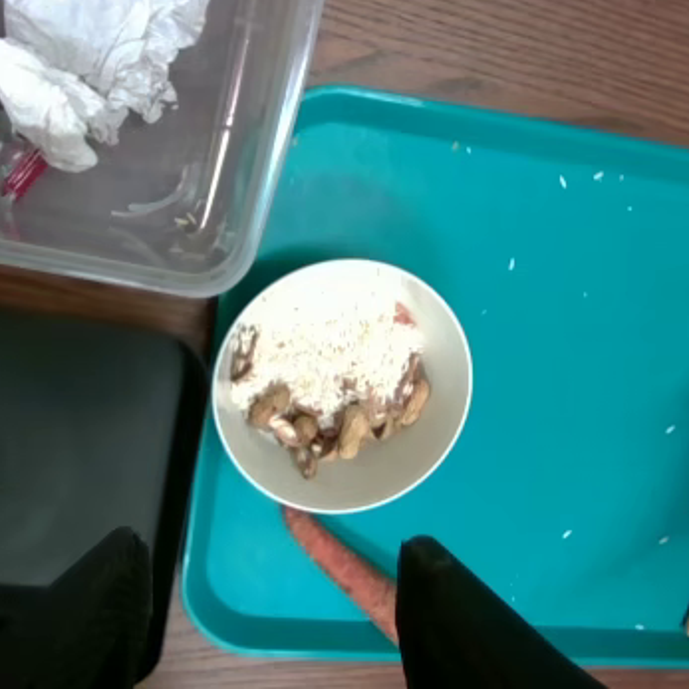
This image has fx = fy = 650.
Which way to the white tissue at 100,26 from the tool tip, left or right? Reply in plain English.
The white tissue at 100,26 lies to the gripper's left.
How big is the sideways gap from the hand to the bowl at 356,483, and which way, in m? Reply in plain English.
Seen from the wrist camera, the bowl at 356,483 is offset from the fingertips by 0.038 m right.
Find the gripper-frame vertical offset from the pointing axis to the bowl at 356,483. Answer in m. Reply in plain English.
The up/down offset of the bowl at 356,483 from the tool axis, in gripper coordinates, is 0.132 m down.
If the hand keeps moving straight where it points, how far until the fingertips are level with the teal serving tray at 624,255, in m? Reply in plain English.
The approach-axis offset between the TCP and the teal serving tray at 624,255 is 0.260 m.
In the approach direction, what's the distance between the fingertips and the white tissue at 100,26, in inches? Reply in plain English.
Along the tool axis, the white tissue at 100,26 sits beyond the tool tip by 8.1 in.
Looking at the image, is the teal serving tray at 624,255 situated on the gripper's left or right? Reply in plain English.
To line up with the teal serving tray at 624,255, the gripper must shift right.
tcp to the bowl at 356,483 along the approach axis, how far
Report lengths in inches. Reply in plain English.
The approach depth from the fingertips to the bowl at 356,483 is about 7.1 in.
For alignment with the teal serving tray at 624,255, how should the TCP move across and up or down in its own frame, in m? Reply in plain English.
Aligning the claw with the teal serving tray at 624,255 in the gripper's own frame takes 0.187 m right and 0.043 m down.
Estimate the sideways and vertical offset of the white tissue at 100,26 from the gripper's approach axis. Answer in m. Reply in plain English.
To line the gripper up with the white tissue at 100,26 in its own frame, it should move 0.069 m left and 0.069 m up.
